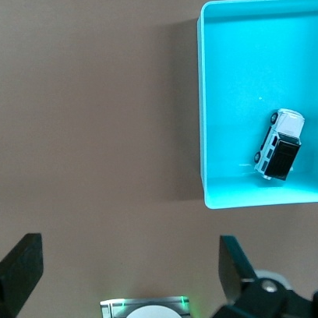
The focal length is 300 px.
Query: Gripper-to-bin at (203, 100) alignment offset, please.
(1) left by 8.8 cm, then up by 7.4 cm
(2) right by 8.8 cm, then down by 7.4 cm
(3) left by 8.8 cm, then down by 7.4 cm
(4) right by 8.8 cm, then up by 7.4 cm
Result: (4)
